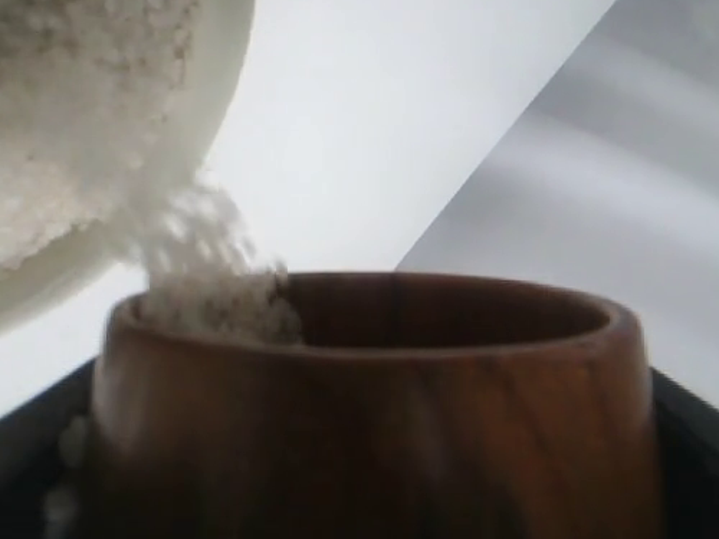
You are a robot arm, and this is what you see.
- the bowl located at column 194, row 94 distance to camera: 0.18 m.
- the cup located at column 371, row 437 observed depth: 0.07 m.
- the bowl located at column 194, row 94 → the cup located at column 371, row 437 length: 0.13 m.
